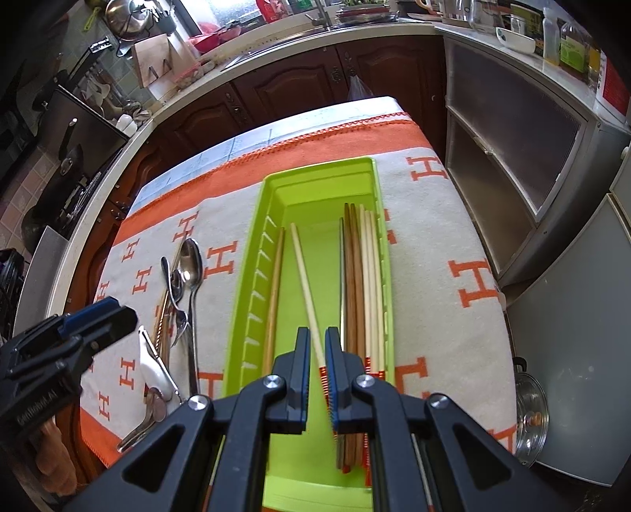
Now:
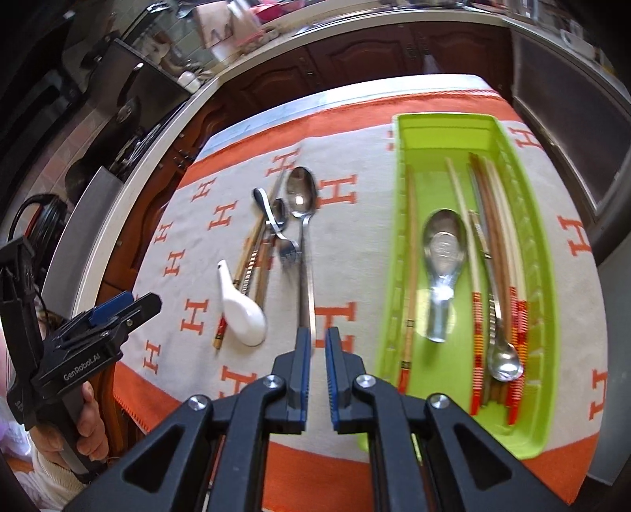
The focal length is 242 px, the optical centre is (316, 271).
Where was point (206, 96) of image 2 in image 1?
[141, 141]
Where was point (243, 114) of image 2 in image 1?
[178, 154]
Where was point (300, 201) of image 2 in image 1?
[187, 277]
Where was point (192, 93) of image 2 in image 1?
[129, 138]
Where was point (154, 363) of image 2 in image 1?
[106, 411]
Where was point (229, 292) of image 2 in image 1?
[144, 357]
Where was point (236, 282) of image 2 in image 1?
[151, 346]
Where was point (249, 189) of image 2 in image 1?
[159, 256]
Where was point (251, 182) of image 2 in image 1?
[162, 247]
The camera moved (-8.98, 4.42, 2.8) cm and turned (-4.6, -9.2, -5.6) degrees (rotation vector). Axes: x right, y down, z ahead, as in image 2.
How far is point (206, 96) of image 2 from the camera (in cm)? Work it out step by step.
Match in image 1: (141, 141)
Lens distortion: too large to triangulate
Estimated depth ≈ 59.5 cm
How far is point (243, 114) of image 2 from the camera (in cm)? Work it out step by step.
Match in image 1: (178, 154)
Lens distortion: too large to triangulate
Estimated depth ≈ 79.8 cm
